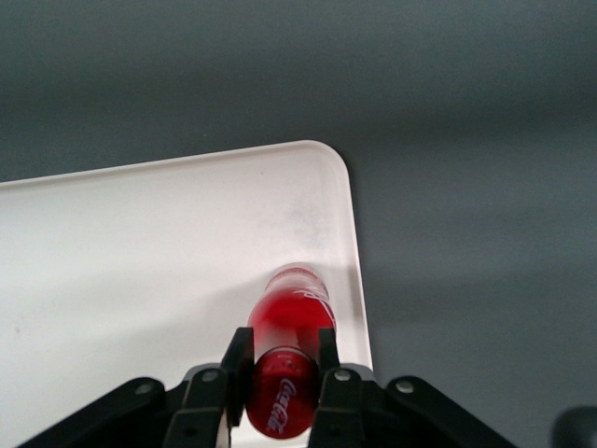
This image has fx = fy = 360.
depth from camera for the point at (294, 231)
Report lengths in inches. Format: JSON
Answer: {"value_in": 12.2}
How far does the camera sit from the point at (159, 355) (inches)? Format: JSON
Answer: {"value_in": 12.4}
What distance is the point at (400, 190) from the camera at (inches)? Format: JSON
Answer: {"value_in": 12.2}
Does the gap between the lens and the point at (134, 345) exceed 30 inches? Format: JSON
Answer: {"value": false}
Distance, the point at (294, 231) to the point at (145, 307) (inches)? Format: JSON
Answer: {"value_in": 5.7}
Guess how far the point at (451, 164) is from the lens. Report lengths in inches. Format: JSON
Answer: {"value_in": 12.2}
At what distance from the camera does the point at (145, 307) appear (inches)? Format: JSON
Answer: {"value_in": 12.3}
